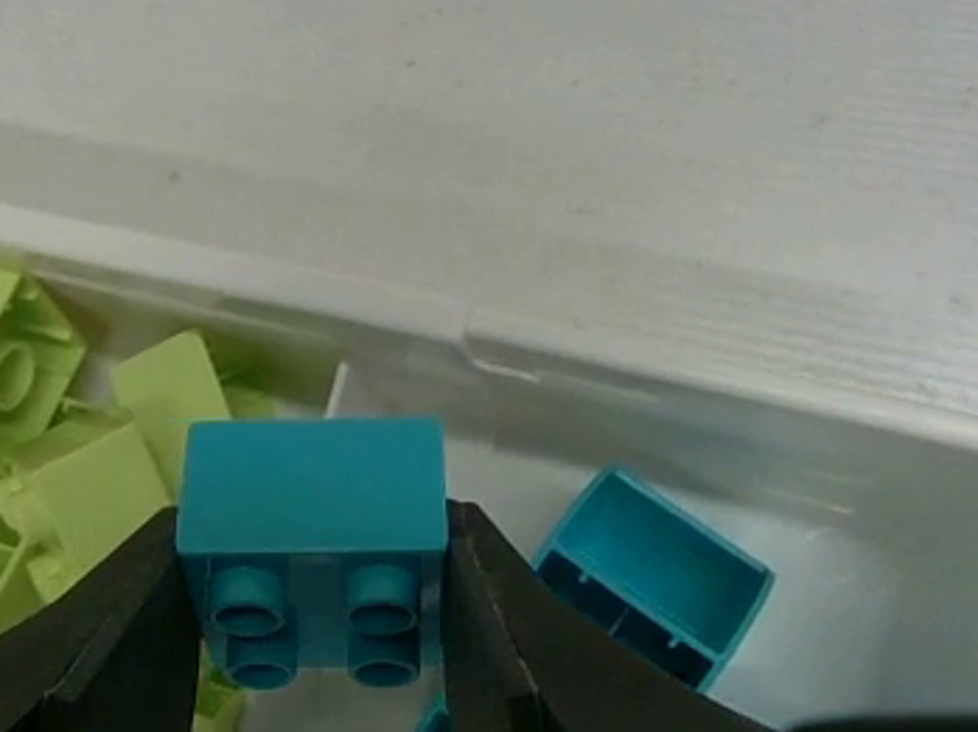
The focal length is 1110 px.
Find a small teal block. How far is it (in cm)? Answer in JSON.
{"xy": [315, 520], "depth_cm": 13.2}
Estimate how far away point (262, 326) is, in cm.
18.6
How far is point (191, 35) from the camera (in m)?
0.254
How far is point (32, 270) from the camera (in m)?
0.194
